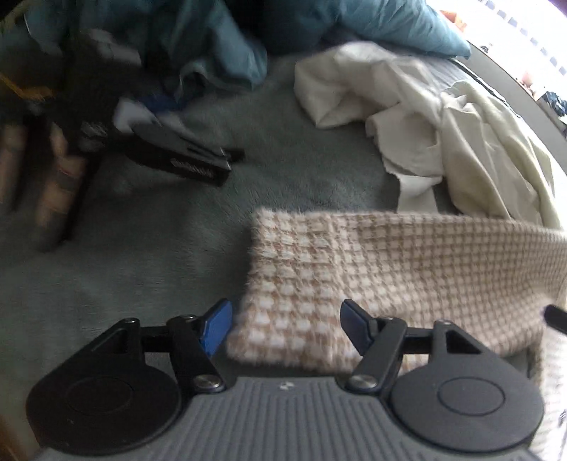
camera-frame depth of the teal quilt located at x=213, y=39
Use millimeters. The camera is 210mm from the teal quilt located at x=213, y=39.
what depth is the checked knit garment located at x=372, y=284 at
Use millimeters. The camera is 177mm from the checked knit garment located at x=372, y=284.
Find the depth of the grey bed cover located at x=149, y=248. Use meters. It's roughly 0.172m from the lens.
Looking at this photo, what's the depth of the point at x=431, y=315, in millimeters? Approximately 173mm.
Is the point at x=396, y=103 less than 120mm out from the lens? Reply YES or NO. NO.
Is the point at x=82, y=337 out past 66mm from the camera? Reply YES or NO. YES.
